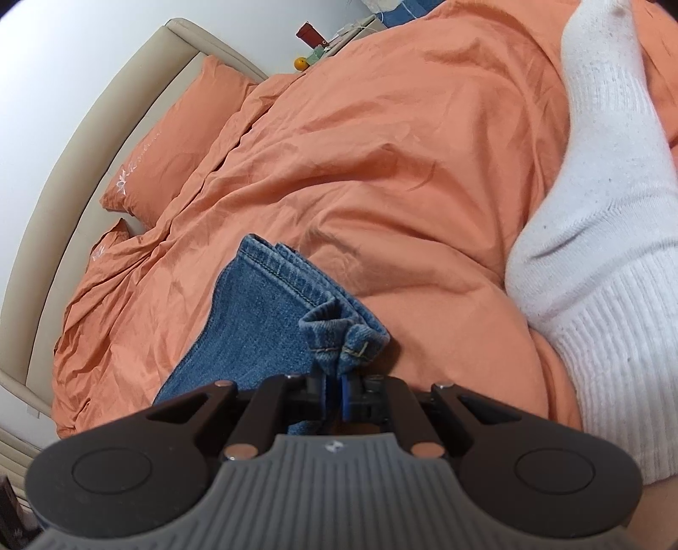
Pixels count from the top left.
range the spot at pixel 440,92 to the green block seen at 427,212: Not in the image
the orange duvet seen at 381,178 depth estimate: 19.1 cm
the spot at pixel 388,78 / the spot at pixel 515,138 distance: 17.3 cm
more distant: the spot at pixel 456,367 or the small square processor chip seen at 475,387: No small square processor chip in view
